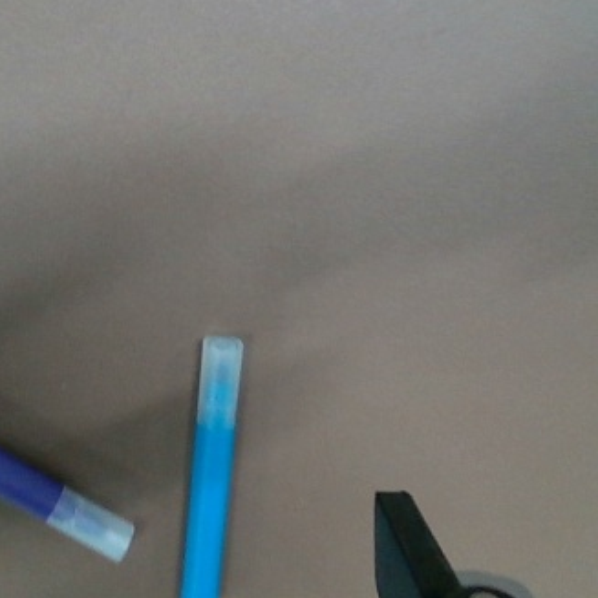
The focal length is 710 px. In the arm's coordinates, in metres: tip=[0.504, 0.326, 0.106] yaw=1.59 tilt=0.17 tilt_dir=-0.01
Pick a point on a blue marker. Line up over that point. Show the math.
Blue marker: at (222, 350)
Spot straight below the gripper: (194, 321)
Offset right in the image ≈ 0.011 m
Offset up in the image ≈ -0.010 m
Image right, in the arm's axes = (cos(yaw), sin(yaw)) = (cos(1.59), sin(1.59)) = (-0.019, 1.000)
Image up, in the arm's axes = (-sin(yaw), cos(yaw)) = (-1.000, -0.019)
Move = offset right × image right + offset up × image up = 0.011 × (-0.019, 1.000) + (-0.010) × (-1.000, -0.019) = (0.010, 0.011) m
Target = tip + move = (0.504, 0.326) + (0.010, 0.011) = (0.514, 0.337) m
Length of the move = √(0.010² + 0.011²) = 0.015 m
Lined up already (within 0.02 m)? 0.015 < 0.02, so yes
